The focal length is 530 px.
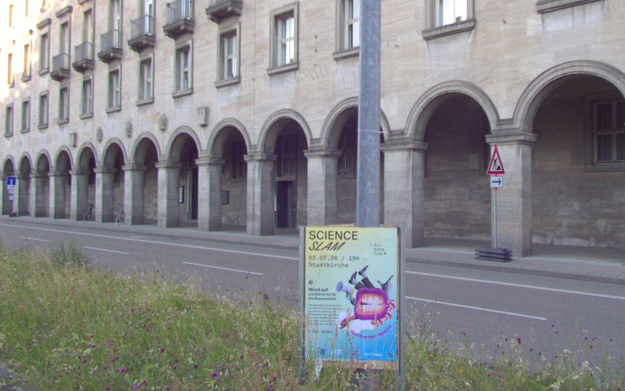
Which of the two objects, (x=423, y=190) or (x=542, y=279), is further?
(x=423, y=190)

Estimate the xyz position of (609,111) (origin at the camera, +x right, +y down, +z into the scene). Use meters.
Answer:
(9.09, -2.50, 15.74)

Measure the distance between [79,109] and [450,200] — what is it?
83.0 ft

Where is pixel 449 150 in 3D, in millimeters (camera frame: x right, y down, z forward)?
(5131, -1650, 19536)

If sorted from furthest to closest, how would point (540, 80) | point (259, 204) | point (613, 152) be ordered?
point (259, 204), point (613, 152), point (540, 80)

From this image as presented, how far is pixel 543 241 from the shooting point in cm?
1704

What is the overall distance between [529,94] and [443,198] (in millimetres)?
6487

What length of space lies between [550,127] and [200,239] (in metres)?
13.9

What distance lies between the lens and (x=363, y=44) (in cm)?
361

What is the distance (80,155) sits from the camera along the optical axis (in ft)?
113

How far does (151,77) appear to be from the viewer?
28.7m

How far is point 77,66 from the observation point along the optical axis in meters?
33.5

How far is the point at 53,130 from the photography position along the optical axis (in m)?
37.4

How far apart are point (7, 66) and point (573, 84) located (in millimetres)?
44097

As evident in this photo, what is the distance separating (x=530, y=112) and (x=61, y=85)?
106 ft

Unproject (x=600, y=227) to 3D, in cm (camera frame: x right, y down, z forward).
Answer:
(882, 94, 1582)

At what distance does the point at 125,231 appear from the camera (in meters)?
27.1

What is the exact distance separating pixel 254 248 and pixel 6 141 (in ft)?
114

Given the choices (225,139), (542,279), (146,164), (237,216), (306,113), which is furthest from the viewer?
(146,164)

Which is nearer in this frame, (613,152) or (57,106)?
(613,152)

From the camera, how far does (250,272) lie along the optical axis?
11.8 m

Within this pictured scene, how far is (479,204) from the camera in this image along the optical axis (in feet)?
61.0

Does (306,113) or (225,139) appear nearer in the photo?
(306,113)
